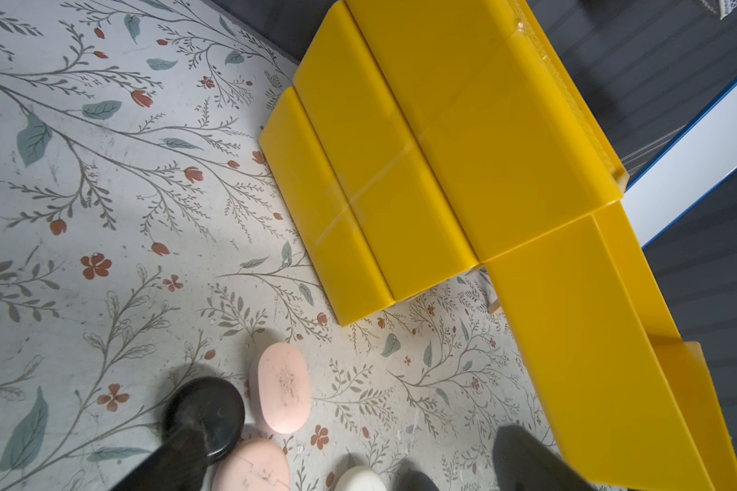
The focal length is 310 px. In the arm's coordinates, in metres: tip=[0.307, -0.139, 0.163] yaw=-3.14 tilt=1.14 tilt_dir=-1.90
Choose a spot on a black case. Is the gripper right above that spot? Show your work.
Black case: at (213, 410)
Spot straight below the gripper: (219, 459)
Offset right in the image: about -0.010 m
Offset up in the image: about 0.024 m
Image right, in the arm's axes = (cos(yaw), sin(yaw)) = (cos(-3.14), sin(-3.14)) = (-1.000, -0.002)
Image up, in the arm's axes = (-sin(yaw), cos(yaw)) = (0.002, -1.000)
Move = offset right * image right + offset up * image up = -0.010 * (-1.000, -0.002) + 0.024 * (0.002, -1.000) = (0.010, -0.024) m
Target = tip + move = (0.307, -0.139) + (0.010, -0.024) = (0.317, -0.163) m
Length of the move = sqrt(0.010^2 + (-0.024)^2) = 0.026 m
Lined up (within 0.02 m)? 0.026 >= 0.02, so no
